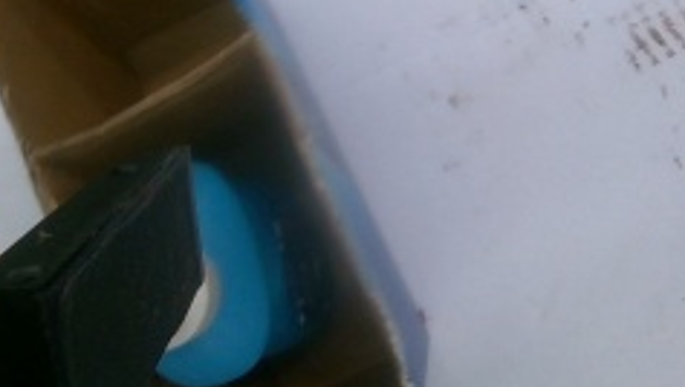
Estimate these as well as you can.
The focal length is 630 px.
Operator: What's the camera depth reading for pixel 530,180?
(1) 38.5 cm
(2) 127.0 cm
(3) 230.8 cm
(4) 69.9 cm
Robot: 1
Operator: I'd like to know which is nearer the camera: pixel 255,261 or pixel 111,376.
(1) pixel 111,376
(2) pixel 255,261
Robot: 1
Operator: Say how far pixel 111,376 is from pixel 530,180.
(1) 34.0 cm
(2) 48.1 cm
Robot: 1
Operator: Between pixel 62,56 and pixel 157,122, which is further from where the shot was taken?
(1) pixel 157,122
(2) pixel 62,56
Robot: 2
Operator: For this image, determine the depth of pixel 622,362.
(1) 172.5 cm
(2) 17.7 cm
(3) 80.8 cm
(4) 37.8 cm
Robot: 4
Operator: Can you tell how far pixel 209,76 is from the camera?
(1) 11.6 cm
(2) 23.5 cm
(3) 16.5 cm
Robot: 2
